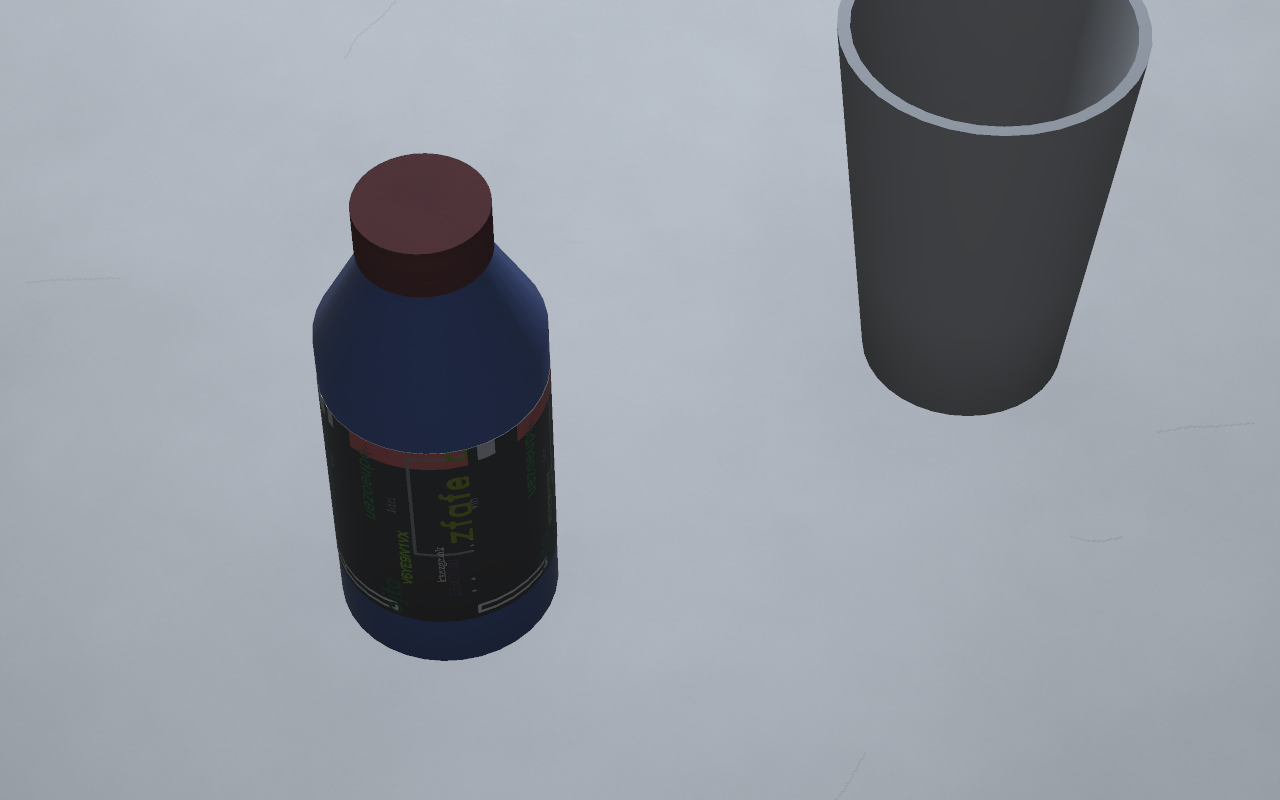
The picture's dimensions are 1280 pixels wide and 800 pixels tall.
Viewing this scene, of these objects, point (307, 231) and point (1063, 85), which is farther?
point (307, 231)

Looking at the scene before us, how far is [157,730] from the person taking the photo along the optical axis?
2.382 ft

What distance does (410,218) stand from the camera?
0.659 meters

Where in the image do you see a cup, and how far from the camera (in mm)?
(980, 197), 719 mm

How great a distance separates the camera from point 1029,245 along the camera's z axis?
0.735 metres

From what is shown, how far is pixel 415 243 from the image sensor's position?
654 mm

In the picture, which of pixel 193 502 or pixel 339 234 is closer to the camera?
pixel 193 502

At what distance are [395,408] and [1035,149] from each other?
15.5cm

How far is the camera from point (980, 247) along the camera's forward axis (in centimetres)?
73.4

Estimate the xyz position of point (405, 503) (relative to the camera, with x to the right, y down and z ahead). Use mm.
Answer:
(-52, 23, 697)

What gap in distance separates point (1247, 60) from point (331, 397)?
0.315m

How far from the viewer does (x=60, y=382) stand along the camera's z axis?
0.797 meters

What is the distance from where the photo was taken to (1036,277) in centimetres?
74.7

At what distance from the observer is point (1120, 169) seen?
2.777 feet

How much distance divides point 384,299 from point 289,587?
0.113 metres

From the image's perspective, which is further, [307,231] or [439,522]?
[307,231]

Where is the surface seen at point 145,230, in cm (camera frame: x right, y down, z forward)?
(-13.0, -4.5, 83.3)
